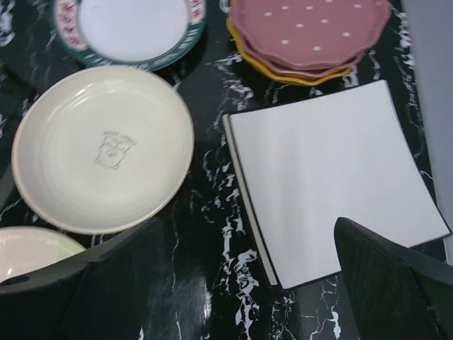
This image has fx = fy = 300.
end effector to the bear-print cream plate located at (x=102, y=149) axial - 185 mm
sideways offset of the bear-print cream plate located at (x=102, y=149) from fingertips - Left: 175 mm
